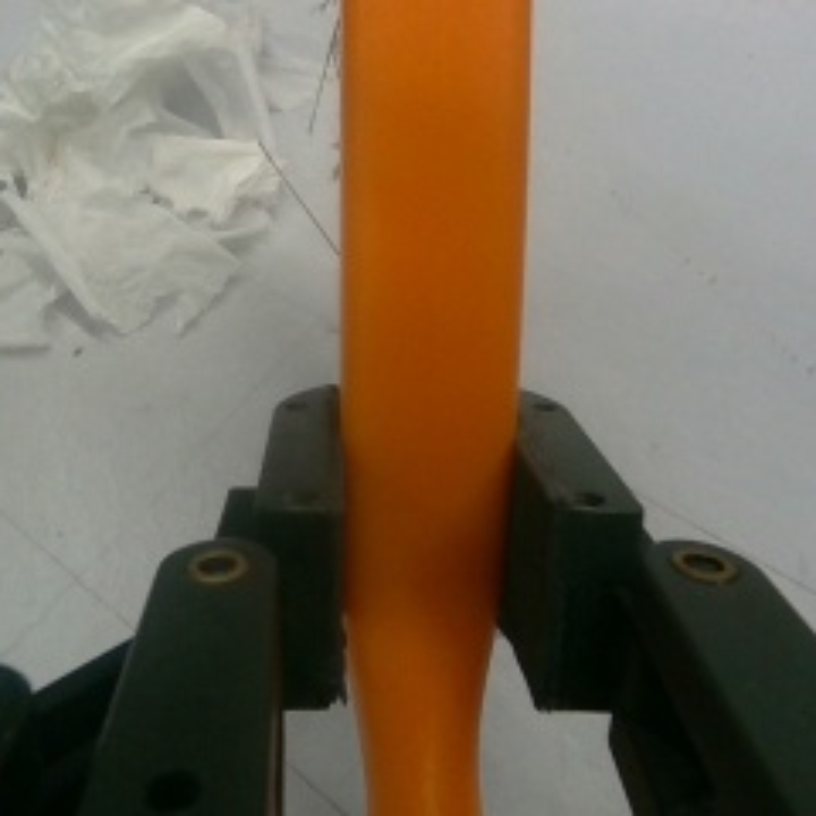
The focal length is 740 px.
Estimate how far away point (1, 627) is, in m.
0.164
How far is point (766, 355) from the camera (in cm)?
18.9
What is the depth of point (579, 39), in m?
0.262
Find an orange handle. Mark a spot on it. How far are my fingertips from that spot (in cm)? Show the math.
Where the fingertips would meet: at (406, 464), depth ~ 11.2 cm
Orange handle: at (436, 52), depth ~ 8.2 cm
Forward = object depth - fingertip depth = 8.2 - 11.2 = -3.0 cm
Right of the fingertips ~ 0.1 cm
Down from the fingertips ~ -4.8 cm
Total distance = sqrt(forward**2 + right**2 + down**2) = sqrt((-3.0)**2 + 0.1**2 + (-4.8)**2) = 5.7 cm
